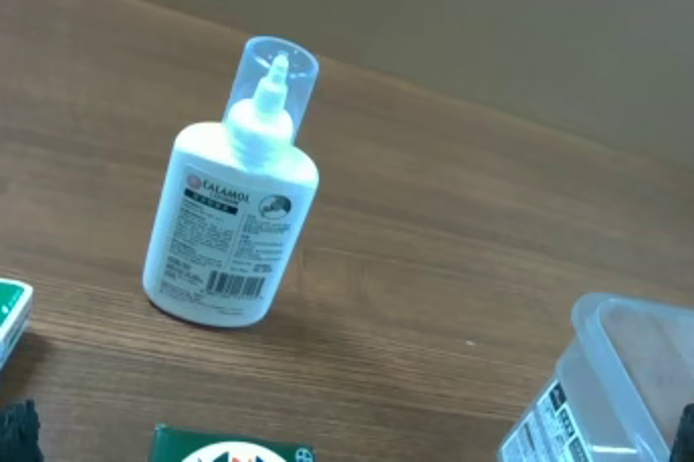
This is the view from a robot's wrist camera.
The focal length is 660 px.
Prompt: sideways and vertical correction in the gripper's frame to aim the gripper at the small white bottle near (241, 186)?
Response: Left 48 mm and down 38 mm.

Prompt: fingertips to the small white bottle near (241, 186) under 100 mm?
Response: No.

